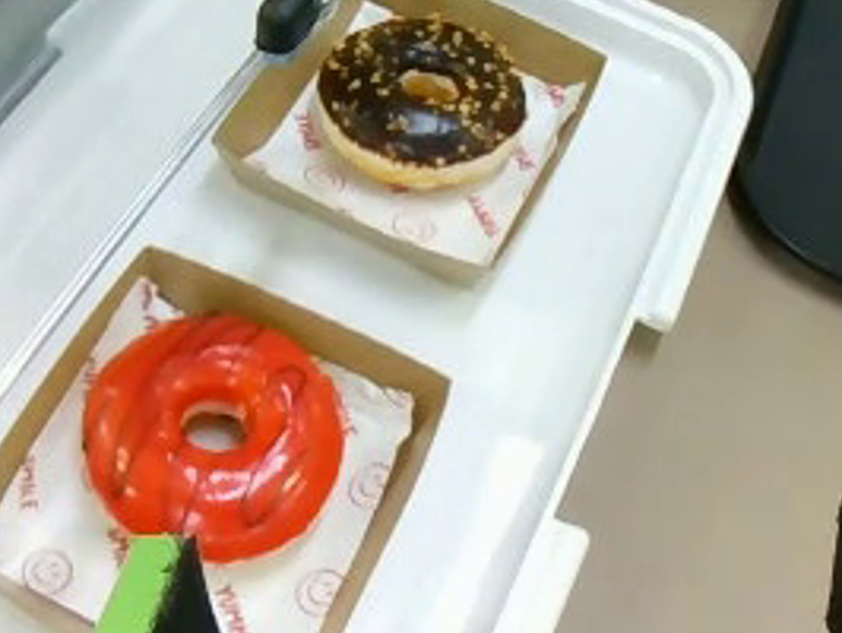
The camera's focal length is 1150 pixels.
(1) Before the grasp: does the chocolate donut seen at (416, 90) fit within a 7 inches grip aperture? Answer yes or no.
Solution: Yes.
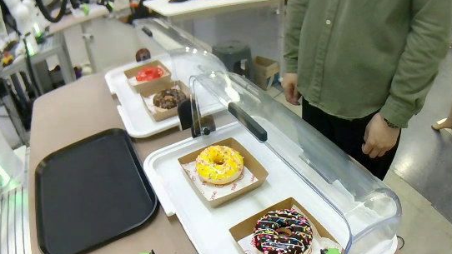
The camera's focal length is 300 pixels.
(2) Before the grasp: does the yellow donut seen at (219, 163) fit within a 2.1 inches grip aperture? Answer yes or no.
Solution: No.
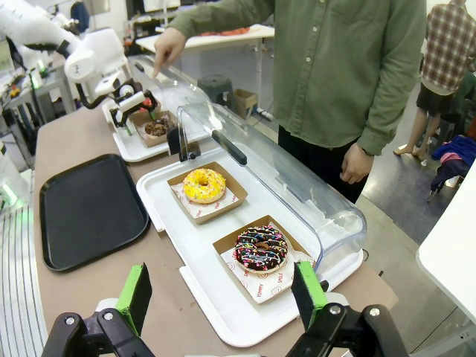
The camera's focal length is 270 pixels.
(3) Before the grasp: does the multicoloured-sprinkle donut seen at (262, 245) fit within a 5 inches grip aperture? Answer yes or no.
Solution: Yes.
